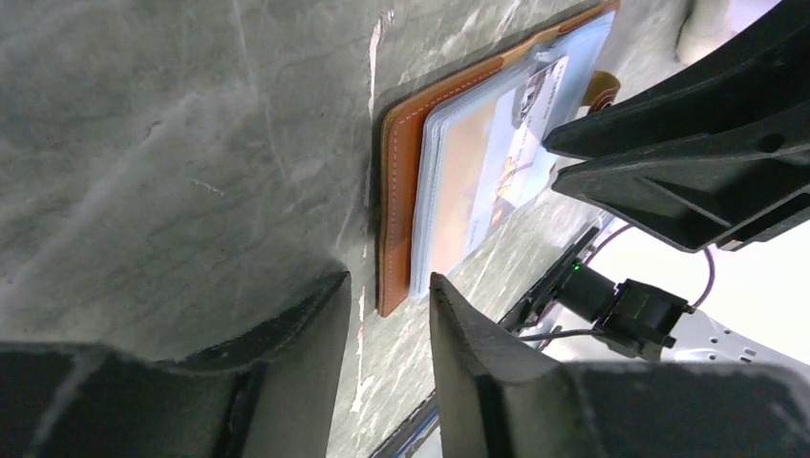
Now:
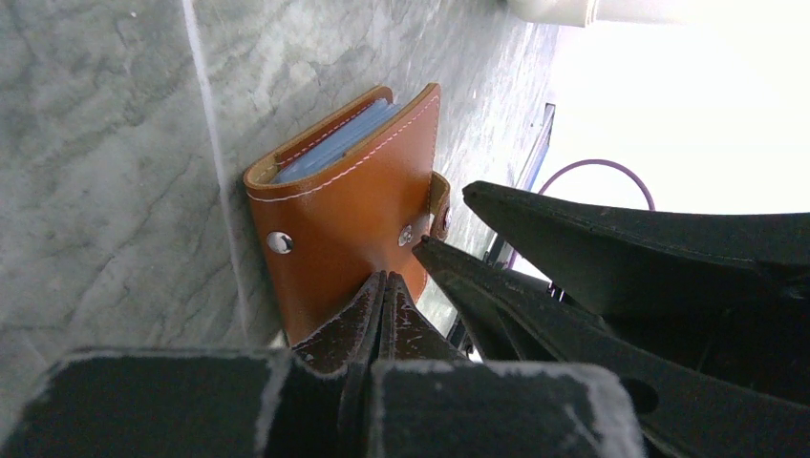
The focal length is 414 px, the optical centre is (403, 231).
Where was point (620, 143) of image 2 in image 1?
hidden
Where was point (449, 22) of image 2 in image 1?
[661, 31]
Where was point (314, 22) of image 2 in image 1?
out of view
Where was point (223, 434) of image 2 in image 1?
on the gripper
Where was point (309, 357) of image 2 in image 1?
on the gripper
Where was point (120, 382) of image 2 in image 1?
on the gripper
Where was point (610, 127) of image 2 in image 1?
hidden
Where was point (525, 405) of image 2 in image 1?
on the gripper
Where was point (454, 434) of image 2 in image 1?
on the gripper
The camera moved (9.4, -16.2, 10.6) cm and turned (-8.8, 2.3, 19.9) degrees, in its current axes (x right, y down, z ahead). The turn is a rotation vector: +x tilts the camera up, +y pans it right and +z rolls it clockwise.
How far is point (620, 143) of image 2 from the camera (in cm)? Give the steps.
In image 1: hidden, so can't triangulate
Estimated depth ≈ 57.2 cm
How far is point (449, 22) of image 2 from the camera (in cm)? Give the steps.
In image 1: (661, 31)
Lens distortion: small
With the camera's turn undone = (661, 31) rotated by (8.8, -2.3, -19.9) degrees = (564, -131)
Disparity in y = -131 − 22 = -153 px
Pixels from centre = -131 − 231 = -362 px
Depth = (focal length × move down − pixels from centre × move ahead) / disparity = (414 × (-16.2) − (-362) × 10.6) / (-153) = (-6706.8 − (-3837.2)) / (-153) = -2869.6 / (-153) = 18.8 cm
